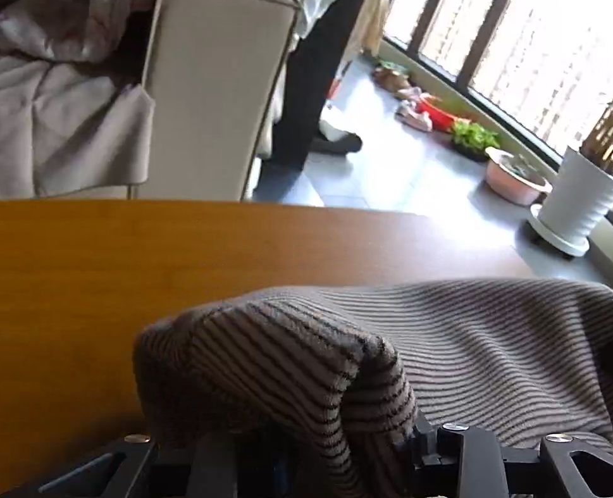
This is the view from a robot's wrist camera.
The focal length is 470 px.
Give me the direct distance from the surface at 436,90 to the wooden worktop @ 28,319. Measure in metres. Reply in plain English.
Roughly 3.14 metres.
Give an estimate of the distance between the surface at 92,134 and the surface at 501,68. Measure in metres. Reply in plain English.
2.69 metres or so.
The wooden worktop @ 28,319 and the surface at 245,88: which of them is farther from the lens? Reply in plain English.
The surface at 245,88 is further.
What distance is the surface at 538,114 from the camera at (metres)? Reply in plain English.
The surface at 538,114 sits about 2.44 metres away.
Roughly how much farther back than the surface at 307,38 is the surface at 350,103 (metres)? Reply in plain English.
The surface at 350,103 sits 1.27 metres further back.
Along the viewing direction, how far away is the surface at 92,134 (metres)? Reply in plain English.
Looks like 0.72 metres.
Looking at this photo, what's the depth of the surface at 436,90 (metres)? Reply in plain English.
The surface at 436,90 sits about 2.99 metres away.
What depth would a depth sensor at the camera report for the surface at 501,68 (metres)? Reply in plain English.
Looks like 2.68 metres.
